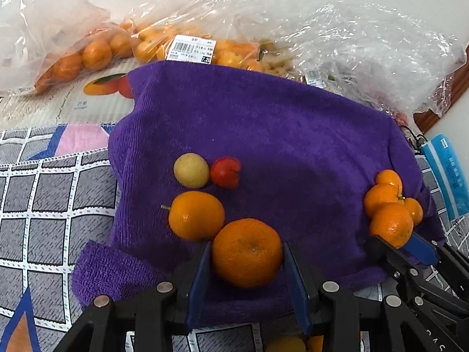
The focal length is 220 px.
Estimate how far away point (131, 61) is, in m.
0.215
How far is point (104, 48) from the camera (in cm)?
17.7
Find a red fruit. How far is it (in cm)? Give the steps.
Location: (225, 169)
Edge pixels: (222, 187), (227, 157)
Apparent size = √((227 - 222)² + (187 - 157)²) = 30 px
Real size ≈ 2.1 cm
Depth = focal length · real size / apparent size = 220 · 2.1 / 30 = 15.4 cm
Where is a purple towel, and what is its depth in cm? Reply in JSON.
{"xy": [312, 150], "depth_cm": 21.3}
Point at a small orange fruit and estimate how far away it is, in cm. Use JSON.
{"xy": [247, 247], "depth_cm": 10.8}
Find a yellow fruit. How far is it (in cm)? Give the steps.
Location: (190, 167)
Edge pixels: (173, 170), (209, 170)
Apparent size = 209 - 173 = 36 px
Real size ≈ 2.4 cm
Depth = focal length · real size / apparent size = 220 · 2.4 / 36 = 14.7 cm
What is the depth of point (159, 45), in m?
0.202
